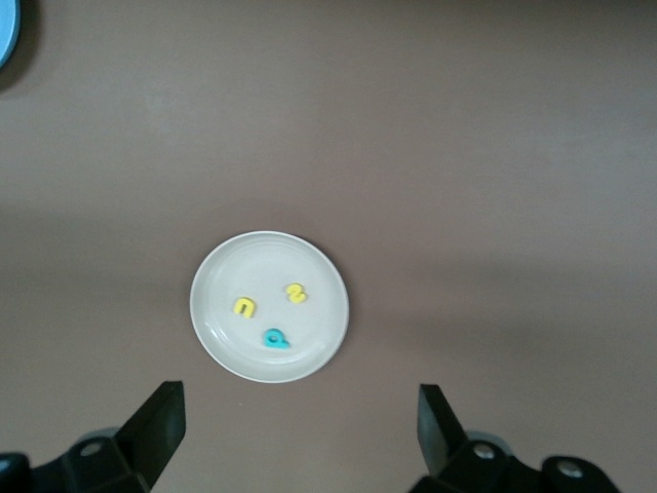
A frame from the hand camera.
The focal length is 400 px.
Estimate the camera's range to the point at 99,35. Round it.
around 19 in

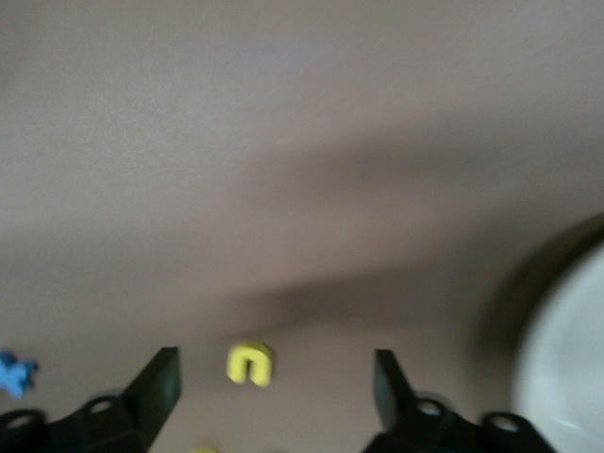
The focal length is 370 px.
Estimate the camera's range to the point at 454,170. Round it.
around 8 in

